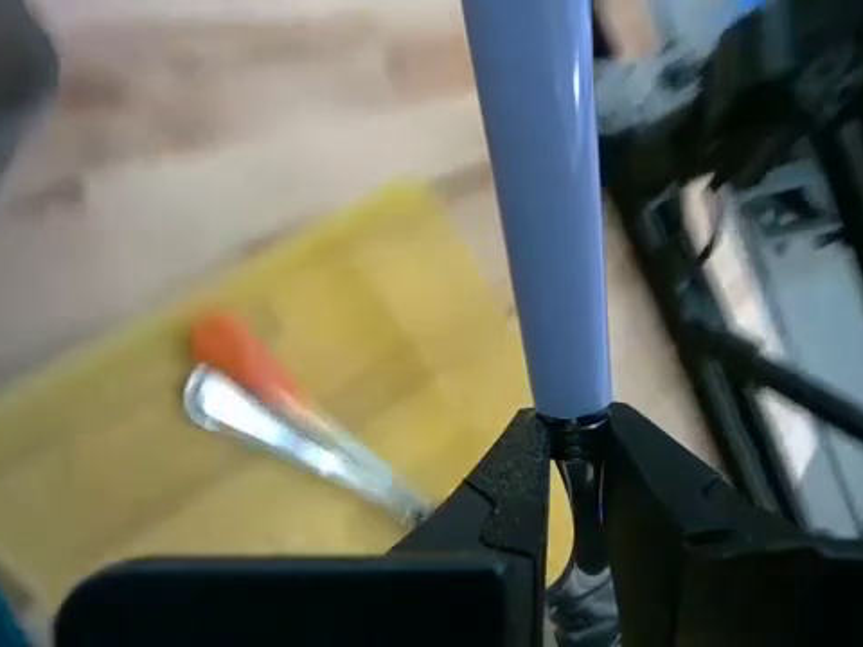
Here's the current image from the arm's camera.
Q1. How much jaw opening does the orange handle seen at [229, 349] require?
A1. 1.9 cm

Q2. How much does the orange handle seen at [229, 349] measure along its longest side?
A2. 5.0 cm

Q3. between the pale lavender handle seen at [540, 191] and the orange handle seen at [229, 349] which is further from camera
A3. the orange handle

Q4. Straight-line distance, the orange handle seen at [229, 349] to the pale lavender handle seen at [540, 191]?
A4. 21.0 cm

